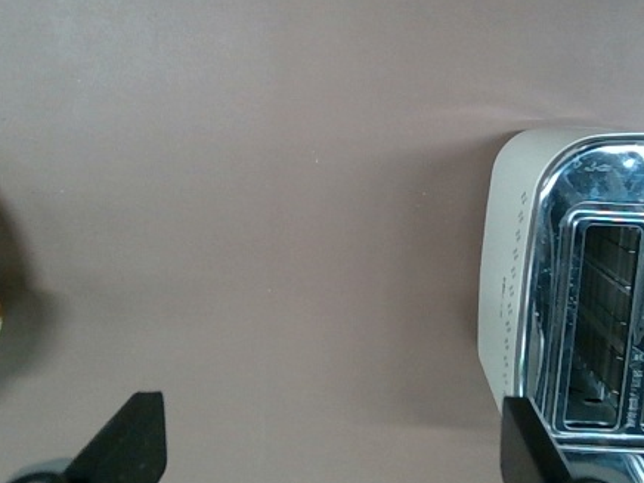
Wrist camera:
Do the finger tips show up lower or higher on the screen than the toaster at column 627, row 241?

lower

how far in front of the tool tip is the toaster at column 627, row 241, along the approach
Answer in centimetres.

roughly 21.1 centimetres

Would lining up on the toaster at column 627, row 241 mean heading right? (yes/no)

yes

